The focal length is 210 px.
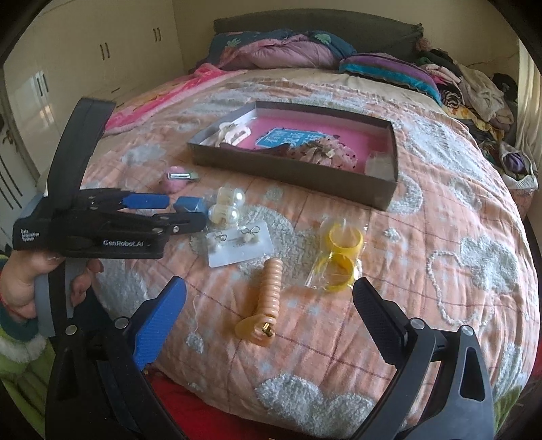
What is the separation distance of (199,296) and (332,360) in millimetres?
130

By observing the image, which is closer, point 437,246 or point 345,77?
point 437,246

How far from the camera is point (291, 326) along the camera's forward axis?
0.155 m

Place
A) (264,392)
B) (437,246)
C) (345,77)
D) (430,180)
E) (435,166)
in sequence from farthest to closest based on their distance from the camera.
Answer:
(345,77) → (435,166) → (430,180) → (437,246) → (264,392)

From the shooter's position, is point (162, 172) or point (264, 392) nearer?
point (264, 392)

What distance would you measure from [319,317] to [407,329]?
10.0 cm

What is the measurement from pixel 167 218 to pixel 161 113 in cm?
64.8

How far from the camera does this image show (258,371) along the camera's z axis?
137 millimetres

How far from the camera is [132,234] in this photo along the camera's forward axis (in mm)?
111

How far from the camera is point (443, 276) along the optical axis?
0.511 ft

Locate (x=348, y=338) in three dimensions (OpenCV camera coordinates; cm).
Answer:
(6.4, 9.5, 14.1)

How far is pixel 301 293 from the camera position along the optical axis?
172mm

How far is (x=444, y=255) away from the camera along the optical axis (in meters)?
0.170

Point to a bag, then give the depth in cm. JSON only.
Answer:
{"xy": [342, 254], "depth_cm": 17.8}

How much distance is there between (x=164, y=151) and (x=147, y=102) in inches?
27.07

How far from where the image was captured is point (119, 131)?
54.9cm

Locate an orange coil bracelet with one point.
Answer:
(271, 288)

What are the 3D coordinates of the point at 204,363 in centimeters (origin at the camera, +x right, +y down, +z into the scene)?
(-5.9, 12.7, 14.9)

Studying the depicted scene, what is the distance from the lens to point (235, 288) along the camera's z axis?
0.587 ft
